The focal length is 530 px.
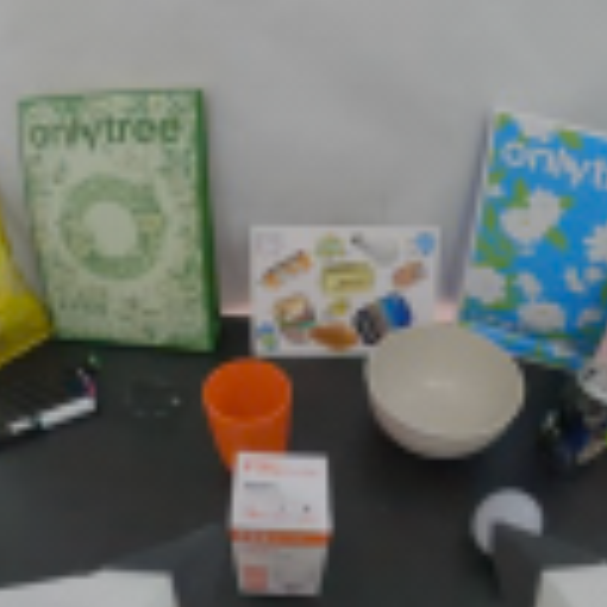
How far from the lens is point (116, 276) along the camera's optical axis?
548mm

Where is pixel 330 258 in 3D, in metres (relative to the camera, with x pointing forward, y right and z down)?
(0.564, 0.029, -0.048)

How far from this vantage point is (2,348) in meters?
0.550

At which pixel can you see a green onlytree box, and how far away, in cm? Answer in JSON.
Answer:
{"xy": [116, 217], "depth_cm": 51.3}

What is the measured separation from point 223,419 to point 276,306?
0.200 metres

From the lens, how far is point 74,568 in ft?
1.210

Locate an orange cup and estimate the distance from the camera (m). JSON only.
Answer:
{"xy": [246, 407], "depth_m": 0.474}

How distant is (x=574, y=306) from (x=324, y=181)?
0.306 meters

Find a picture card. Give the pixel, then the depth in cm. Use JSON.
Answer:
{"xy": [342, 288], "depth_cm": 57.4}

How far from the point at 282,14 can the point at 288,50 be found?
0.035 meters

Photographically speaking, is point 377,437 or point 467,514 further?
point 377,437

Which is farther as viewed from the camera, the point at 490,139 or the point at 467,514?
the point at 490,139

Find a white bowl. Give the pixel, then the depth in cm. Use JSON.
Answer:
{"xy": [443, 389], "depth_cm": 52.9}

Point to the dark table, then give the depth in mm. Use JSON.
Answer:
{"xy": [127, 473], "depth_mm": 457}

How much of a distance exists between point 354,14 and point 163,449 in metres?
0.447

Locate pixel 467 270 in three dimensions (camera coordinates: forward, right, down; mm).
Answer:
(558, 181, -36)

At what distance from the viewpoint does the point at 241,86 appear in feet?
1.529

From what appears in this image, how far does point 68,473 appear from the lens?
1.479ft

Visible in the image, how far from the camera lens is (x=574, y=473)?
0.449m

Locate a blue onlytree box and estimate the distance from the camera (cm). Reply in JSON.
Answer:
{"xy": [568, 235], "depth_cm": 47.9}

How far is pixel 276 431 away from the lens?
1.385 ft

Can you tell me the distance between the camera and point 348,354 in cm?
59.5
